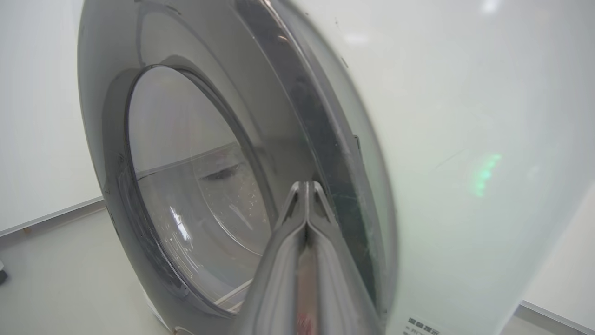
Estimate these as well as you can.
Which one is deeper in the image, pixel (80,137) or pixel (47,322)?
pixel (80,137)
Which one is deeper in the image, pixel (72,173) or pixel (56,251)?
pixel (72,173)
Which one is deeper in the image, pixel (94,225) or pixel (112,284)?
pixel (94,225)
